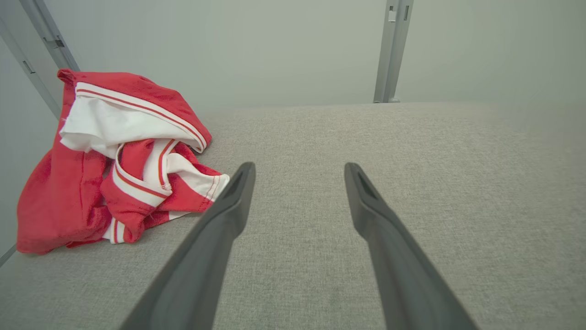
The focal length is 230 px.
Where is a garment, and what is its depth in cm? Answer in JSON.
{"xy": [115, 161], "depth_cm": 21.4}
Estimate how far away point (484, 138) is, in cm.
28.3
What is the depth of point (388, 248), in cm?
7.0
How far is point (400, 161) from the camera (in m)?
0.260
